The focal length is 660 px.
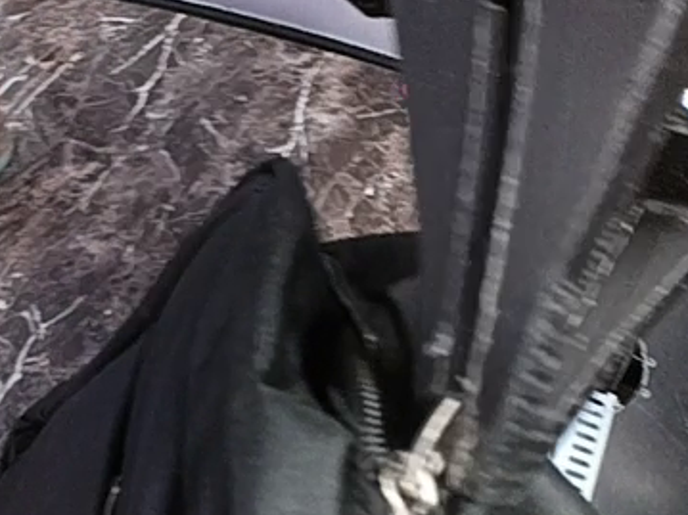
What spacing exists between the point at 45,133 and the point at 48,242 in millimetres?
135

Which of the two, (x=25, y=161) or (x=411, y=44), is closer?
(x=411, y=44)

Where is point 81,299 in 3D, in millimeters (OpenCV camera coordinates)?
(-217, 32, 515)

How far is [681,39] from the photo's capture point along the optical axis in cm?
7.0

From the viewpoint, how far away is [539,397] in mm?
90

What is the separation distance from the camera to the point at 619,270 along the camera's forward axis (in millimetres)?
102

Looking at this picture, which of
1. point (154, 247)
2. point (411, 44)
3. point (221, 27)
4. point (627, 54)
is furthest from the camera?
point (221, 27)

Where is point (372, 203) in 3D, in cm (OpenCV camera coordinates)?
(2.6, -4.8, 58.3)

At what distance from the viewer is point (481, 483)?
0.295 ft

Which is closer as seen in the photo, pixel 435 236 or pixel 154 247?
pixel 435 236

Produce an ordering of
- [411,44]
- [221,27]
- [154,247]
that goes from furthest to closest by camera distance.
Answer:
[221,27] > [154,247] > [411,44]

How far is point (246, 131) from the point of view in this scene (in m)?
0.62

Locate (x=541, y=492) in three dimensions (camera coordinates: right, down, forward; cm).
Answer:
(4.2, 4.9, 12.8)

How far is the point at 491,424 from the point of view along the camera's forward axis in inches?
3.36

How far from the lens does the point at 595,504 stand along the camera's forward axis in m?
0.46

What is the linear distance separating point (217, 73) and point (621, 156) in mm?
629

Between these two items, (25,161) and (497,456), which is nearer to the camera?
(497,456)

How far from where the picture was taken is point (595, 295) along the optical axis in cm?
10.2

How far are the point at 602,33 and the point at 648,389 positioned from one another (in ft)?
1.68

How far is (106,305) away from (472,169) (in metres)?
0.48

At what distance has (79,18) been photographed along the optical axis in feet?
2.29

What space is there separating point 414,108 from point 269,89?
22.79 inches

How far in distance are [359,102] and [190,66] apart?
18.1 centimetres
